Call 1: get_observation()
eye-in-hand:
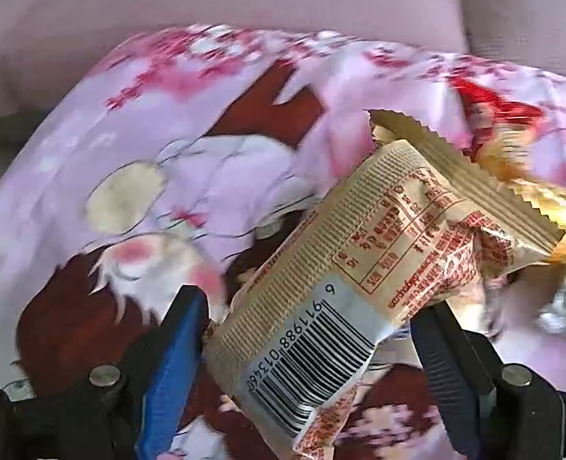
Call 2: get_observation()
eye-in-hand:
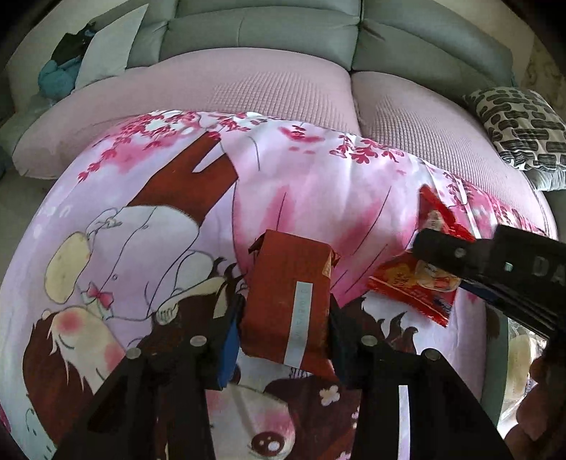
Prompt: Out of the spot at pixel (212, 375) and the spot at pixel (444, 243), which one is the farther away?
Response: spot at pixel (444, 243)

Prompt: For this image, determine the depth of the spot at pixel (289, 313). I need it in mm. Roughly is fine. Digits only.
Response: 94

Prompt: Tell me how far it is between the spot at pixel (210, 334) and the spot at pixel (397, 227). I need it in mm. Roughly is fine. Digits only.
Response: 160

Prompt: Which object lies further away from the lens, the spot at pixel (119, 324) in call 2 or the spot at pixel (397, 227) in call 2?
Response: spot at pixel (397, 227) in call 2

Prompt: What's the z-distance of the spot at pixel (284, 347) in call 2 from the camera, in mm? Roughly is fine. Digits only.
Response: 89

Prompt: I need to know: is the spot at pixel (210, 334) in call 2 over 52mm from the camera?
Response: yes

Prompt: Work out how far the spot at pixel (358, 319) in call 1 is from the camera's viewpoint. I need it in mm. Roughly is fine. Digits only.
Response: 87

